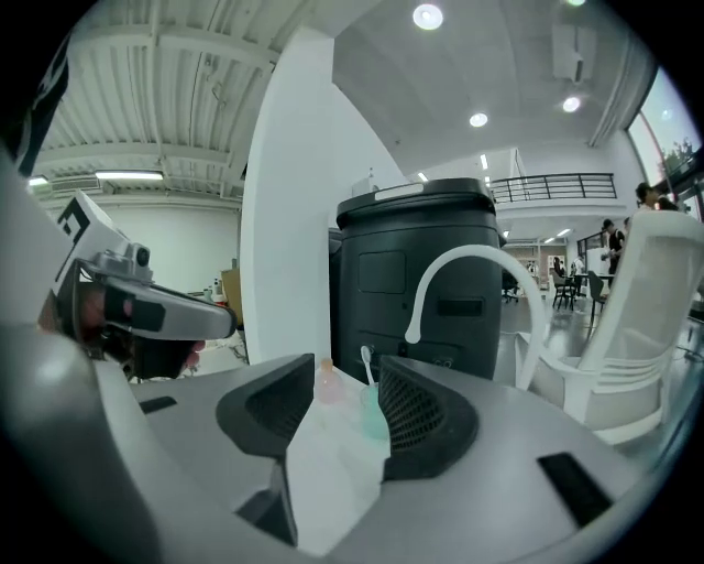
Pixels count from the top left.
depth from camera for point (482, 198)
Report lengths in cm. I'd say 32.9 cm.
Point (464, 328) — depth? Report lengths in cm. I'd estimate 37.7 cm.
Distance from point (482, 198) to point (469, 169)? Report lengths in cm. About 598.9 cm apart.
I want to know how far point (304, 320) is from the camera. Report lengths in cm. Close to 48.3 cm.
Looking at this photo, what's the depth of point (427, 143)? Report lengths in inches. About 151.8 in.
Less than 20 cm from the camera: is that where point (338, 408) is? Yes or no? No.
